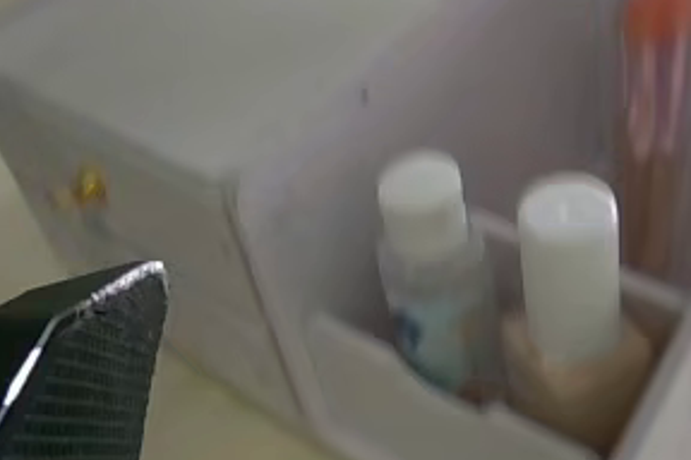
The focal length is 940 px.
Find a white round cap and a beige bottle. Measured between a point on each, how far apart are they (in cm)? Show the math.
White round cap: pixel (567, 221), depth ≈ 22.5 cm
Beige bottle: pixel (577, 360), depth ≈ 24.4 cm
Difference in the image plane ≈ 3.7 cm
Depth difference = 24.4 - 22.5 = 1.9 cm
Distance = sqrt(difference in the image plane^2 + depth difference^2) = sqrt(3.7^2 + 1.9^2) = 4.2 cm
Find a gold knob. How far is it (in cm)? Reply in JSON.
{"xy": [87, 192], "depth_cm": 31.2}
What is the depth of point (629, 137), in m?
0.313
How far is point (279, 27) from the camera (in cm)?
30.8
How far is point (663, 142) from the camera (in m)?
0.309
